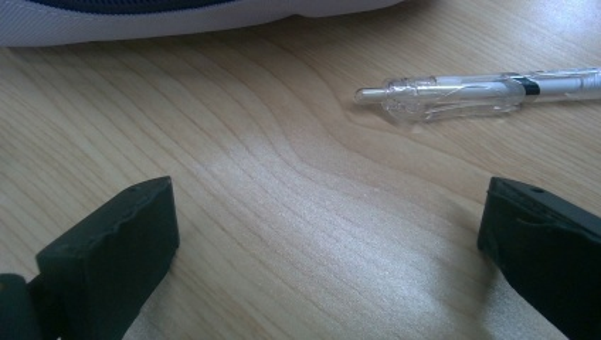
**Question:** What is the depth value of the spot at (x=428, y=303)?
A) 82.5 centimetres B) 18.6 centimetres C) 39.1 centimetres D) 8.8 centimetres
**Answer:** D) 8.8 centimetres

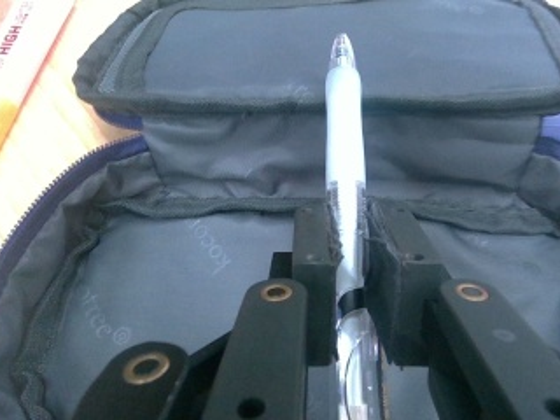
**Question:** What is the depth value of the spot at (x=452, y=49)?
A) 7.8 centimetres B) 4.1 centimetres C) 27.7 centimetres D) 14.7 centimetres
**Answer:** D) 14.7 centimetres

